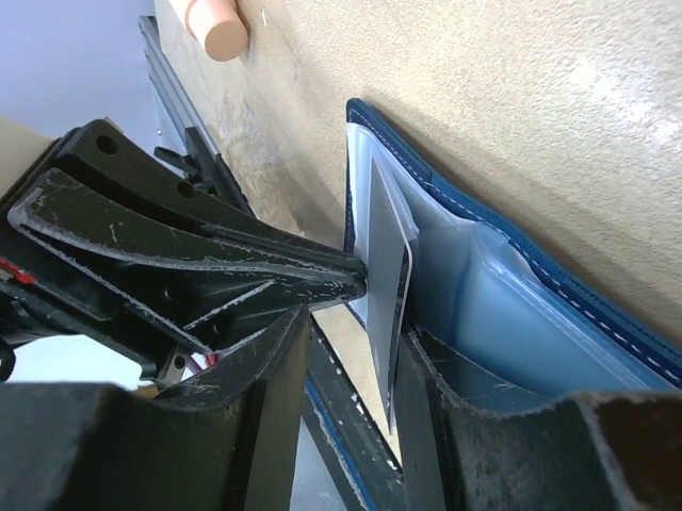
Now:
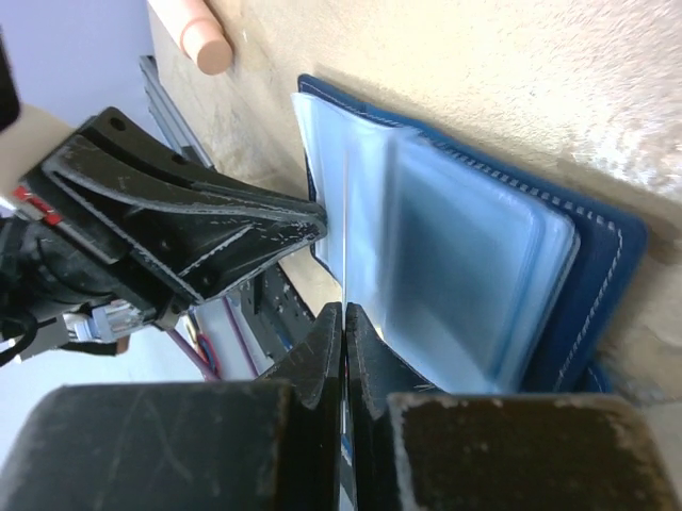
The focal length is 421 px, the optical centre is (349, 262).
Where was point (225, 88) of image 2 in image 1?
[237, 74]
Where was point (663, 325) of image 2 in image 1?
out of view
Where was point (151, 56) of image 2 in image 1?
[152, 17]
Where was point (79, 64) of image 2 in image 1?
[70, 23]
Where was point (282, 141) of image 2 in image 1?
[306, 151]
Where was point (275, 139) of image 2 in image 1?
[296, 147]
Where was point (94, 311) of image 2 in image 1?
hidden
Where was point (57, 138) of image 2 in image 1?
[29, 152]
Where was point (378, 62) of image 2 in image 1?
[453, 91]
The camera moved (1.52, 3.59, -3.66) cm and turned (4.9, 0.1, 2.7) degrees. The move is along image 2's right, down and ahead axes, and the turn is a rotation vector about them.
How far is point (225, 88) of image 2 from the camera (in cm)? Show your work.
Same point in image 1: (237, 74)
Lens distortion: small
Corrected for the turn = (237, 74) rotated by (-4.9, -0.1, -2.7) degrees = (232, 121)
Parallax in y = 121 − 88 = 33 px
Pixels from centre = 121 − 262 = -141 px
Depth = (focal length × move down − pixels from centre × move ahead) / parallax = (421 × 3.59 − (-141) × (-3.66)) / 33 = (1511.39 − 516.06) / 33 = 995.33 / 33 = 30.2 cm
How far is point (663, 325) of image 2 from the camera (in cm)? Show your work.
Same point in image 1: out of view, so can't triangulate
Estimated depth ≈ 9.6 cm
